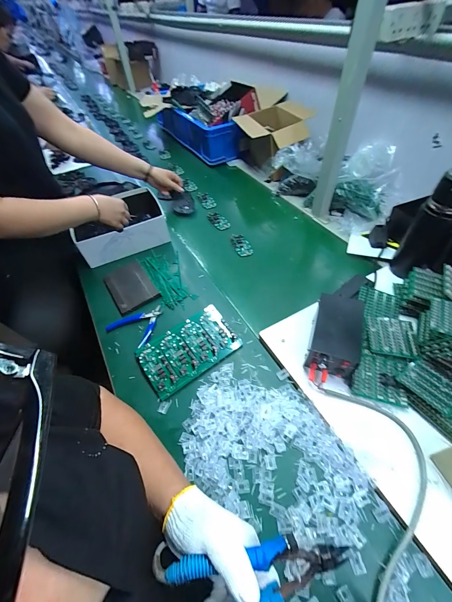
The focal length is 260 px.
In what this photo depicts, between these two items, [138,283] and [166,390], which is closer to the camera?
[166,390]

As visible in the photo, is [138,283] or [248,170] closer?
[138,283]

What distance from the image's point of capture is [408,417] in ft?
1.420

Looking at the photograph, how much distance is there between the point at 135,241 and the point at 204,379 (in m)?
0.416

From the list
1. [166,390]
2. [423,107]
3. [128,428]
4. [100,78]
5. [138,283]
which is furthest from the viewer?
[100,78]

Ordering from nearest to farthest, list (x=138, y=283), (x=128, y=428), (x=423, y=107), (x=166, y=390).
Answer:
(x=128, y=428) → (x=166, y=390) → (x=138, y=283) → (x=423, y=107)

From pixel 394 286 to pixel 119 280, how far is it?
66.5 centimetres

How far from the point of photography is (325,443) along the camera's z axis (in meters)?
0.418

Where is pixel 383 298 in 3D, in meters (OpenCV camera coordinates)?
(0.339, -0.006, 0.571)

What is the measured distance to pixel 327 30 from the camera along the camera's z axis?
1.119m

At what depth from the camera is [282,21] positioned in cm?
106.9

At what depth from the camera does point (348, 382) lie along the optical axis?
1.574 ft

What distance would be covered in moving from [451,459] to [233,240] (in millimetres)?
622

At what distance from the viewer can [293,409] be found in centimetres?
45.3

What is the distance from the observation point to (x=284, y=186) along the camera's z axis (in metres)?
0.913

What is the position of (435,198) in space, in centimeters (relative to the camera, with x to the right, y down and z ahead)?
(40.9, -20.1, 51.6)

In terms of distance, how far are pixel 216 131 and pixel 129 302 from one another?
2.450ft

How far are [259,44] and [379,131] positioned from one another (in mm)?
713

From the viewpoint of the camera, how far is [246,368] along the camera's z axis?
1.689 feet

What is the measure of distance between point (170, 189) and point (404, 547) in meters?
0.931

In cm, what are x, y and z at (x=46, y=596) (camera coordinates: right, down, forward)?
(-11.3, 18.8, 16.7)

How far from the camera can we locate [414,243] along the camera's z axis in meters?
0.590

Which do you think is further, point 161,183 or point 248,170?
point 248,170
